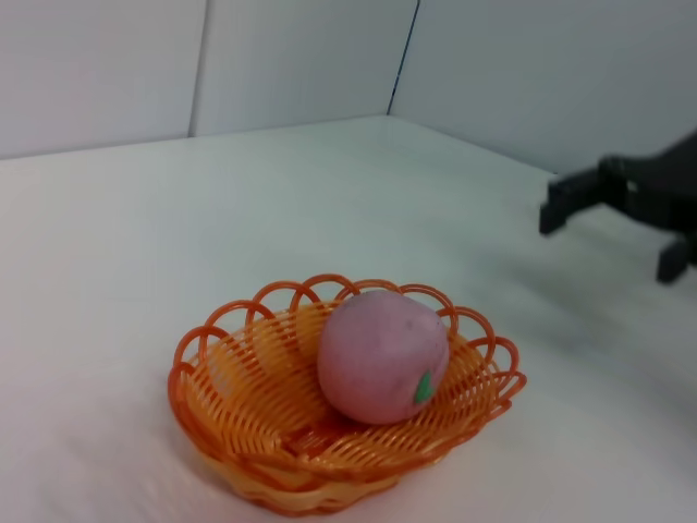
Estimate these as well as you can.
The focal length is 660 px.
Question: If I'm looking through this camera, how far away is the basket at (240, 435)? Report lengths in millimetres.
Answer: The camera is separated from the basket at (240, 435) by 273 millimetres.

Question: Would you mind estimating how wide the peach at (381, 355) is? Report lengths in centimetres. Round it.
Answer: The peach at (381, 355) measures 6 centimetres across.

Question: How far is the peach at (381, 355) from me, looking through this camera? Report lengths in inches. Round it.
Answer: From where the picture was taken, the peach at (381, 355) is about 11 inches away.

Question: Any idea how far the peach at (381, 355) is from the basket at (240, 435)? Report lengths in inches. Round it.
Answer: The straight-line distance between the peach at (381, 355) and the basket at (240, 435) is 3 inches.

